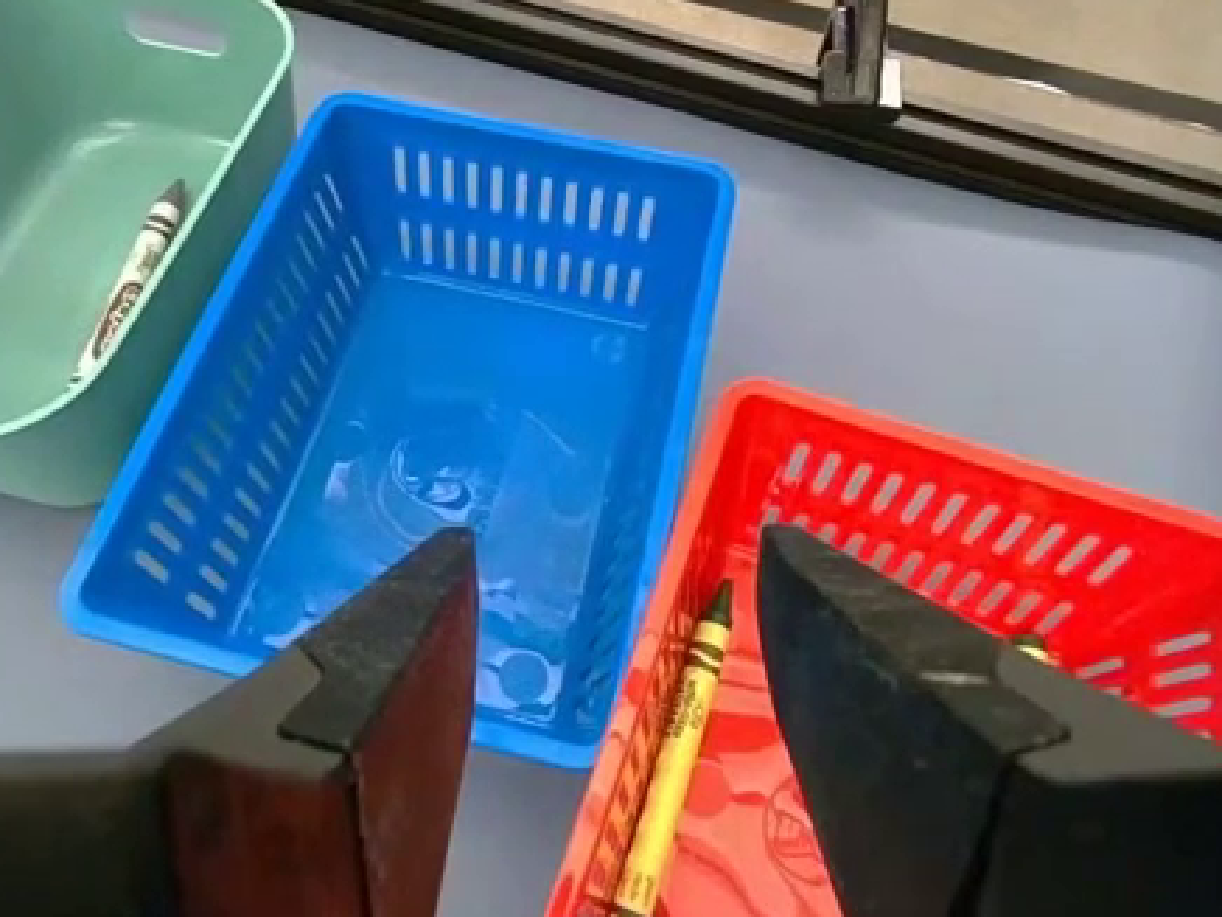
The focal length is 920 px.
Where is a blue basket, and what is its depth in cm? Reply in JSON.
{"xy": [435, 379], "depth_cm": 26.4}
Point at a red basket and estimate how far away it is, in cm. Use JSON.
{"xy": [1052, 556], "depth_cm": 20.2}
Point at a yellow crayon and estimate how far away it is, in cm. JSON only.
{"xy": [651, 839], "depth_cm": 19.8}
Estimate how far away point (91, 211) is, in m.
0.29
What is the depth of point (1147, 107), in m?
1.57
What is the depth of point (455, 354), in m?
0.27
